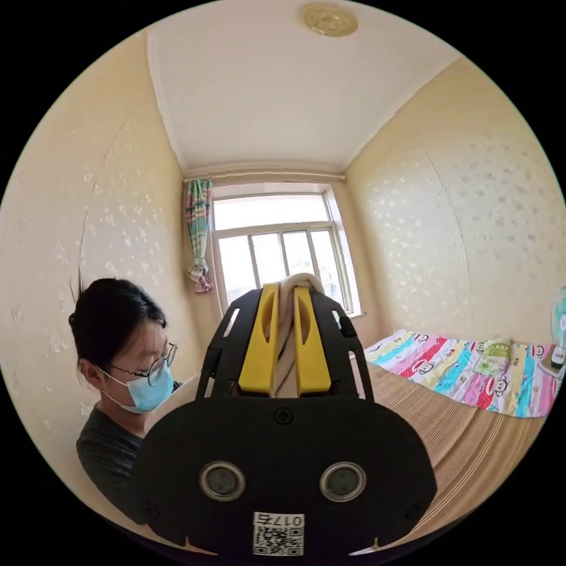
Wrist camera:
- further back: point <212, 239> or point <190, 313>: Point <212, 239>.
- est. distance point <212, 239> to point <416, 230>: 7.3 ft.
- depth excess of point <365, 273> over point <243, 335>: 6.4 ft.
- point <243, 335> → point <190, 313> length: 5.5 ft.
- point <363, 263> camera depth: 6.7 ft.
